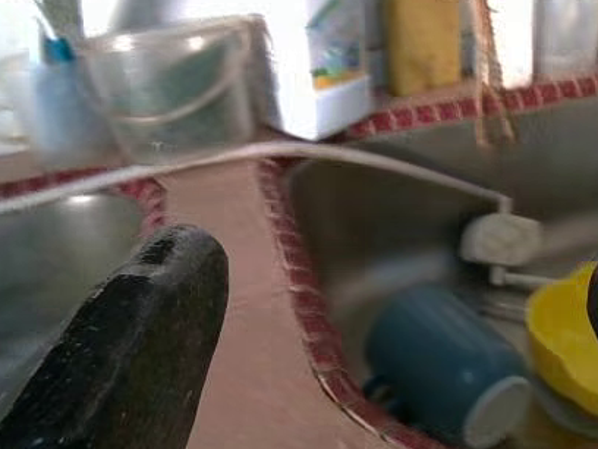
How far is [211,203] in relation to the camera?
15.75 inches

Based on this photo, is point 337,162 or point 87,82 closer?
point 87,82

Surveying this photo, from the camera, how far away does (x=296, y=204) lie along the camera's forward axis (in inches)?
17.01

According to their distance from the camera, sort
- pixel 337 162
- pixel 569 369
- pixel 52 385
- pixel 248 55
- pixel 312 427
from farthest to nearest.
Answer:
pixel 337 162, pixel 248 55, pixel 569 369, pixel 312 427, pixel 52 385

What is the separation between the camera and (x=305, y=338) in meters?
0.27

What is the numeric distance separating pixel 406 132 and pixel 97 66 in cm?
24.1

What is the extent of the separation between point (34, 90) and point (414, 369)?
0.33 meters

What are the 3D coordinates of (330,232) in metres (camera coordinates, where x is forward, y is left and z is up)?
(0.478, -0.026, -0.006)

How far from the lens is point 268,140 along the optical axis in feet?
1.53

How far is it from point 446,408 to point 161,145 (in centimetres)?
26.0

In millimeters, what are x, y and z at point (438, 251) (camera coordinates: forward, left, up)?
(537, -130, -25)

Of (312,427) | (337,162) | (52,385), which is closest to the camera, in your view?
(52,385)

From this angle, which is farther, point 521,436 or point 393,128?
point 393,128

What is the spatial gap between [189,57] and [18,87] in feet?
0.45

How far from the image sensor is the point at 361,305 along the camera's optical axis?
49.6 centimetres

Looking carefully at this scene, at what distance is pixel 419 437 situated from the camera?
8.70 inches

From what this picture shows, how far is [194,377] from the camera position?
0.09m

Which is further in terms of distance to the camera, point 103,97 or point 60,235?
point 60,235

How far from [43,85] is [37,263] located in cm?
13.9

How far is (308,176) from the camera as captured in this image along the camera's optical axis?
45.5 cm

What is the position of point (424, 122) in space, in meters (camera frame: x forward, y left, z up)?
(0.492, -0.107, 0.088)

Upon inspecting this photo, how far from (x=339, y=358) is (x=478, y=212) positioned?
31.2 centimetres

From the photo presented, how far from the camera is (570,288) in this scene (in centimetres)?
42.5
